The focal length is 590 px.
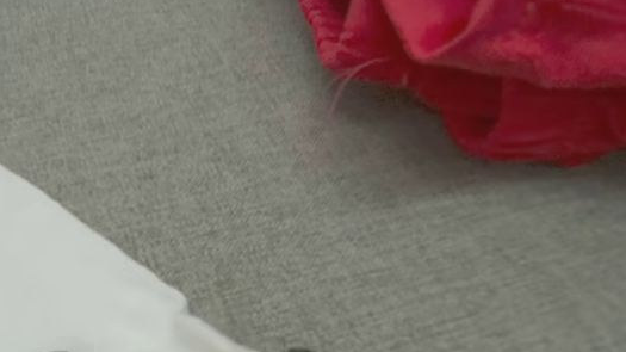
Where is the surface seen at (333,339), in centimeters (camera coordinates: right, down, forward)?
(0.4, 2.7, 9.9)

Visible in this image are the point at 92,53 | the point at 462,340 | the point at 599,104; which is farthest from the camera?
the point at 92,53

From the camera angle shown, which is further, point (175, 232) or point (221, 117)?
point (221, 117)

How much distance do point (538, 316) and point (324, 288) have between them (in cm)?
3.6

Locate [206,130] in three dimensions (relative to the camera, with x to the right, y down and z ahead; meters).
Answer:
(-0.024, -0.010, 0.137)

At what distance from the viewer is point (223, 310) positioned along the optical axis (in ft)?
0.330

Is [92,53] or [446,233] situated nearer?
[446,233]

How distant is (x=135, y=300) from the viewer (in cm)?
9.9

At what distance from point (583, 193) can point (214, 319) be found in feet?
0.256

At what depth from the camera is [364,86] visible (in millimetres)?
154

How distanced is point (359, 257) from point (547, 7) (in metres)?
0.047

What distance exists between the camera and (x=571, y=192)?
0.132 meters

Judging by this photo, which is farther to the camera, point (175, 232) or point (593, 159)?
point (593, 159)

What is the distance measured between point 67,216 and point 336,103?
68mm

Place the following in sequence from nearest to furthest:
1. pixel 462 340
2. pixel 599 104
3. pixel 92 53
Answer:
pixel 462 340 → pixel 599 104 → pixel 92 53

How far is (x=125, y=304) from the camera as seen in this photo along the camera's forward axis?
3.86 inches

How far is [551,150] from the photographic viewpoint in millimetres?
130

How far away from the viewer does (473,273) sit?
0.114 metres

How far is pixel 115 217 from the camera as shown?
11.4cm

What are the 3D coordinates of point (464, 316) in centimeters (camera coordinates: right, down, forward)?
(2.5, 2.4, 10.6)

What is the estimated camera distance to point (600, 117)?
0.416ft

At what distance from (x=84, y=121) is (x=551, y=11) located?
0.307 feet
